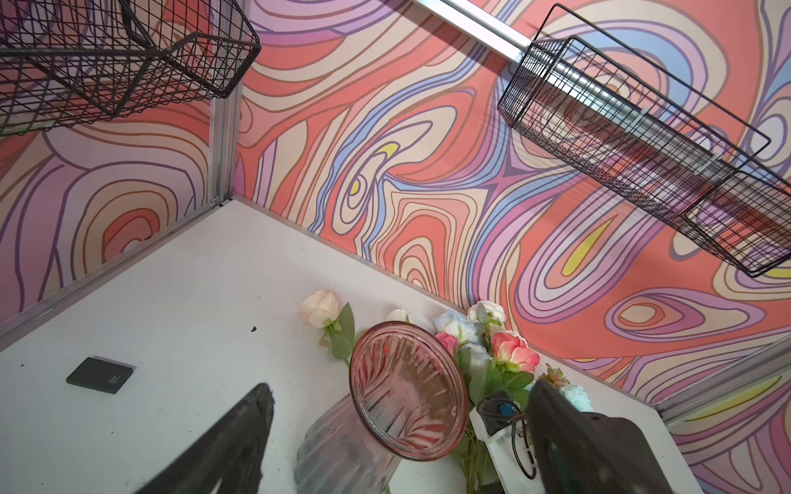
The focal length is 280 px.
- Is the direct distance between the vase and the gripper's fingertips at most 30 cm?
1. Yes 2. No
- 1. Yes
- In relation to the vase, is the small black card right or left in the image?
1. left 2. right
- 1. left
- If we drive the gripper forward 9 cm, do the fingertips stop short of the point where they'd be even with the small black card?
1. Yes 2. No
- 1. Yes
